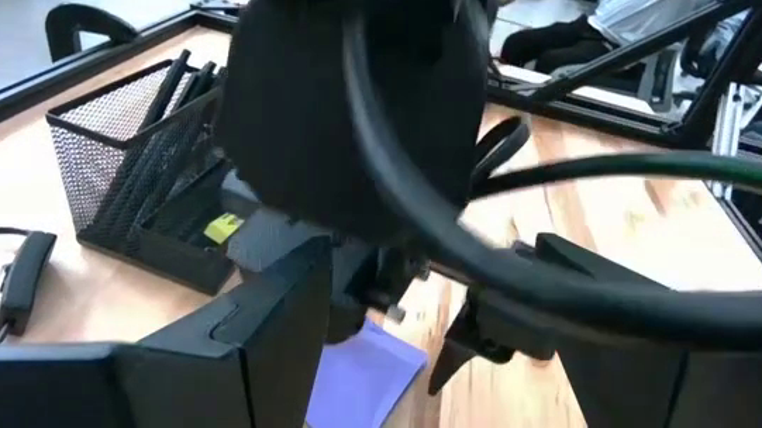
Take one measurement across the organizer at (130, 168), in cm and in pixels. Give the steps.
True size ≈ 13.0 cm
Opposite edges: (129, 77), (146, 267)
Size in pixels = √((146 − 129)² + (267 − 77)²) = 191 px
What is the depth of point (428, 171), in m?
0.11
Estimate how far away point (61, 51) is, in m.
0.53
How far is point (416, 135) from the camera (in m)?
0.10
